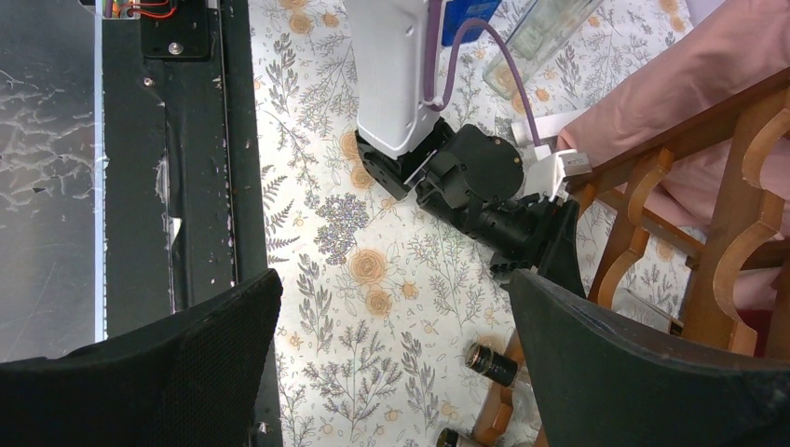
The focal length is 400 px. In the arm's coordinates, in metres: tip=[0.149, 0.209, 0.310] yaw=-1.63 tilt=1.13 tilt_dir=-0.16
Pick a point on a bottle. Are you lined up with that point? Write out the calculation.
Bottle: pixel (489, 363)
Spot straight below the gripper: (339, 310)
Error right in the picture ≈ 0.156 m
Error up in the picture ≈ -0.055 m
Picture right, in the arm's axes = (cos(yaw), sin(yaw)) = (cos(-1.63), sin(-1.63)) = (-0.059, -0.998)
Picture up, in the arm's axes = (-sin(yaw), cos(yaw)) = (0.998, -0.059)
Move = error right × picture right + error up × picture up = 0.156 × (-0.059, -0.998) + (-0.055) × (0.998, -0.059) = (-0.064, -0.152) m
New position = tip + move = (0.149, 0.209) + (-0.064, -0.152) = (0.085, 0.057) m
Length of the move = √((-0.064)² + (-0.152)²) = 0.165 m
Lined up (within 0.02 m)? 0.165 ≥ 0.02, so no
